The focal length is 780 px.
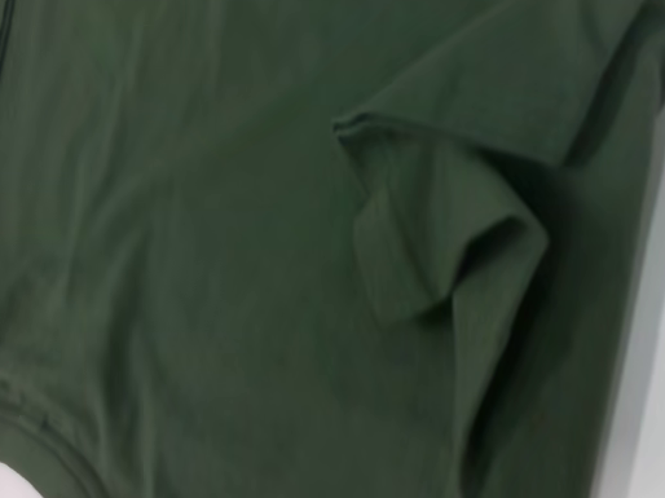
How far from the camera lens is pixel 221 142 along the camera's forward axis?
0.340 meters

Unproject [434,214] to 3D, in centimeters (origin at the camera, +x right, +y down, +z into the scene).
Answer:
(3.5, -1.2, 26.6)

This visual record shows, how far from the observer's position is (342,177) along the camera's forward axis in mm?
303

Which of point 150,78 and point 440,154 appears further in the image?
point 150,78

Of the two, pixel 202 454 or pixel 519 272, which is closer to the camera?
pixel 519 272

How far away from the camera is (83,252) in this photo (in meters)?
0.372

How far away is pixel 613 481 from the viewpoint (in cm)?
23.3

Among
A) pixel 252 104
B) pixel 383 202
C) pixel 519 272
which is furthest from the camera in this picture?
pixel 252 104

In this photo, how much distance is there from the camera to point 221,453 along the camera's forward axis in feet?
1.009

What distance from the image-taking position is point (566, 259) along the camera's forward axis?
0.819ft

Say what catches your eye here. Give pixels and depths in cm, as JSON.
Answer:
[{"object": "folded sleeve", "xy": [450, 203], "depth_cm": 26.0}, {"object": "collar", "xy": [36, 449], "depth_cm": 36.2}]

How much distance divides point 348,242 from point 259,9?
0.120 meters

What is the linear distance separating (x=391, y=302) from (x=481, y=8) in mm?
112

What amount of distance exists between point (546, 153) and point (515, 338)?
0.060 meters

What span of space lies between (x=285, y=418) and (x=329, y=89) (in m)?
0.130

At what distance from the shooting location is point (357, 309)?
0.945 ft

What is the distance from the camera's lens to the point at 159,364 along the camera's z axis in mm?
333

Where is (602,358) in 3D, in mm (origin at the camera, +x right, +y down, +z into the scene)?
(81, 33, 239)
